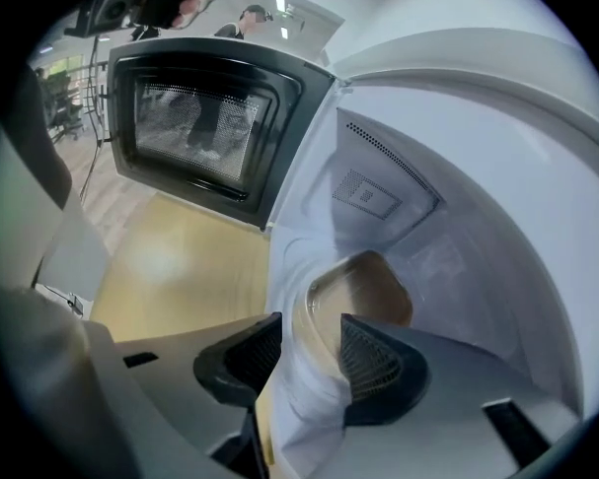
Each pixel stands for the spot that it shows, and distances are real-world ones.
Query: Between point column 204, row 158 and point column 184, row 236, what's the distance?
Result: Around 12.1 centimeters, point to point.
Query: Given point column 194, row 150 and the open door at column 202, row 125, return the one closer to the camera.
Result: Going with the open door at column 202, row 125.
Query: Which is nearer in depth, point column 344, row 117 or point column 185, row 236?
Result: Pretty sure it's point column 344, row 117.
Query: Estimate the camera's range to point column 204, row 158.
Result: 18.0 centimeters or so.
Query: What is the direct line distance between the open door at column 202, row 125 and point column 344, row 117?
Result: I get 17.4 centimeters.
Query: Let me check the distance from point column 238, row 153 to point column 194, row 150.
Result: Around 7.1 centimeters.
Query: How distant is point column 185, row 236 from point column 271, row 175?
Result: Around 16.3 centimeters.
